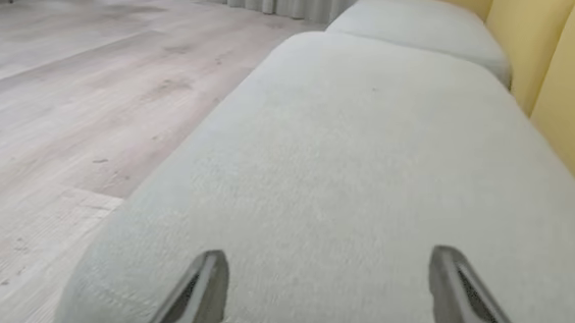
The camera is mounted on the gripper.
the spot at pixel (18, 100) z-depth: 1.557 m
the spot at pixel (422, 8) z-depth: 1.996 m
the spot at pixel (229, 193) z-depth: 0.483 m
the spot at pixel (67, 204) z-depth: 1.082 m
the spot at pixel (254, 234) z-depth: 0.430 m
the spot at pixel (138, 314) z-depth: 0.376 m
